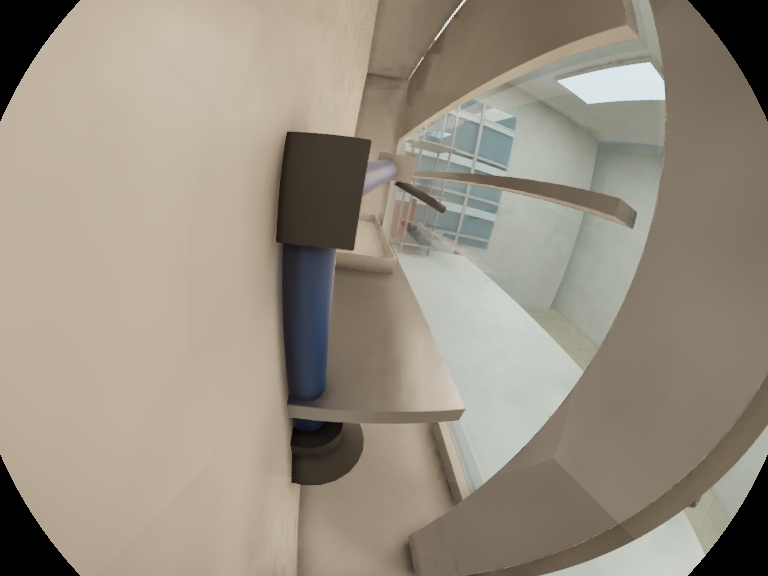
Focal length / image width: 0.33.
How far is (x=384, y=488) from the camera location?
0.42 m

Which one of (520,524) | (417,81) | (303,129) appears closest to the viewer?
(520,524)

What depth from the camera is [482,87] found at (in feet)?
1.49

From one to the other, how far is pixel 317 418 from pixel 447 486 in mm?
380

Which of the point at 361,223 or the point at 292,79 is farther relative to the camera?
the point at 361,223

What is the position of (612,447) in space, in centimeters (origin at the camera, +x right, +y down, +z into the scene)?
(13.2, 9.2, 8.1)

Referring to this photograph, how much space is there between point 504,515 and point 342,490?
384 mm

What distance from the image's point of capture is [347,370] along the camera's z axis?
36.4cm

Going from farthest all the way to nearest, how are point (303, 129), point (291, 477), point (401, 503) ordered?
point (401, 503) → point (291, 477) → point (303, 129)

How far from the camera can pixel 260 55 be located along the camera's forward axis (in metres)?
0.07

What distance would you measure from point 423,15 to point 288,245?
122.9 cm

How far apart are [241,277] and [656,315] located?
22.8 cm

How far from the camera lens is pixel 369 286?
0.65m

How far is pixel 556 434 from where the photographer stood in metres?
0.13

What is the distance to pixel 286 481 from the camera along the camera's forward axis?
0.25 m

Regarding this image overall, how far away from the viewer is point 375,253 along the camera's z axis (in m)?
0.89

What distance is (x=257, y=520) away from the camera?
120 millimetres

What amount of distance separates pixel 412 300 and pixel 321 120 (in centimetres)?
45.1

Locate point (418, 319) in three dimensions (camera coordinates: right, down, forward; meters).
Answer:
(0.075, 0.068, 0.539)

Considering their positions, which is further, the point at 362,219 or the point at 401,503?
the point at 362,219

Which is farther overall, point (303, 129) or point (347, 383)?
point (347, 383)

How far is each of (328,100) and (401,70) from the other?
1.58 metres

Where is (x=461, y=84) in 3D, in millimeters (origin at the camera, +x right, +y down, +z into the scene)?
(231, -607, 556)
